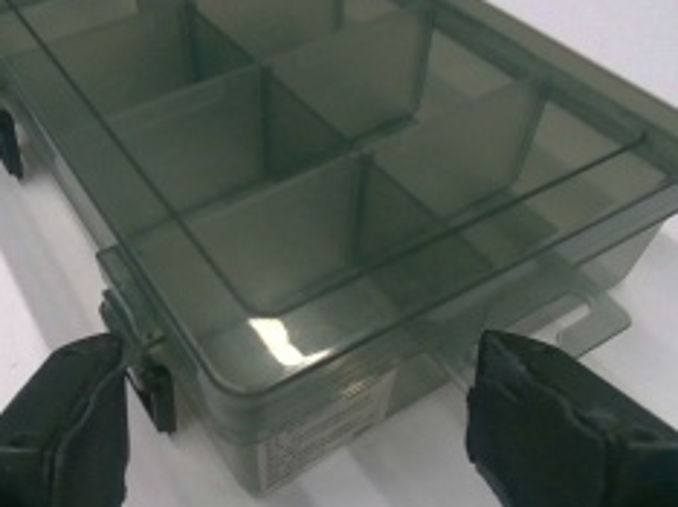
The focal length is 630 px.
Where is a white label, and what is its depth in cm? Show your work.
Pixel: (349, 415)
Edges: (258, 471), (393, 390)
Apparent size = √((393 - 258)² + (471 - 390)²) = 157 px
Actual size ≈ 3.5 cm
Depth = focal length × actual size / apparent size = 630 × 3.5 / 157 = 14.0 cm
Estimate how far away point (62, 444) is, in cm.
6.9
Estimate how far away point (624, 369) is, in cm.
16.2
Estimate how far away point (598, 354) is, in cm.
16.6
